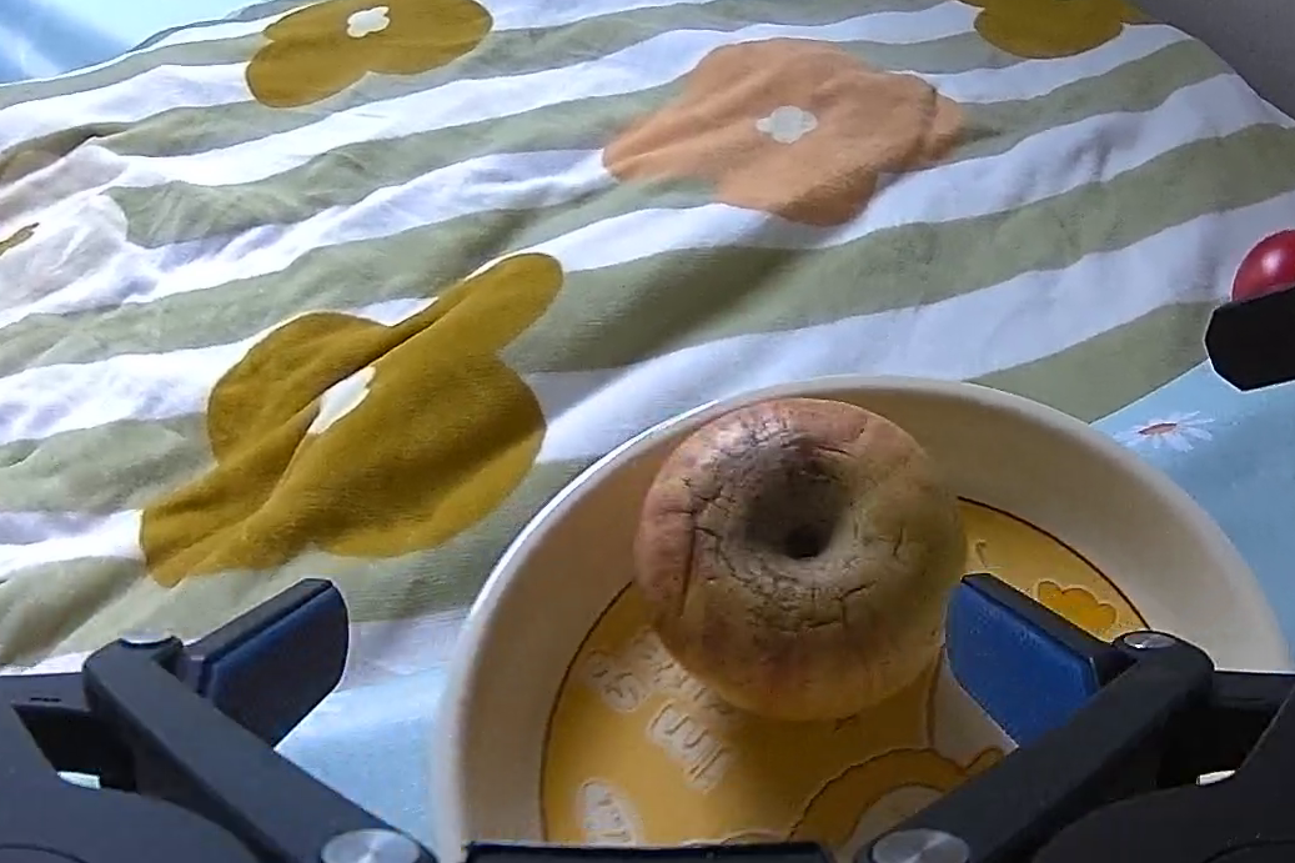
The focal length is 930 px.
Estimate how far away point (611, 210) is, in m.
0.659
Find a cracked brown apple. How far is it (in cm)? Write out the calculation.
Location: (802, 543)
Opposite edges: (752, 711), (841, 403)
Size in pixels = √((841 - 752)² + (711 - 403)²) = 321 px
True size ≈ 6.8 cm
Depth = focal length · true size / size in pixels = 930 · 6.8 / 321 = 19.7 cm
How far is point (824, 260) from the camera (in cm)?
60.5
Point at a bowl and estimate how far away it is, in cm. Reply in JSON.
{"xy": [567, 696], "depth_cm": 21.7}
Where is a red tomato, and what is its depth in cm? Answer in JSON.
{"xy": [1288, 256], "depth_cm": 16.1}
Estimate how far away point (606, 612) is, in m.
0.230
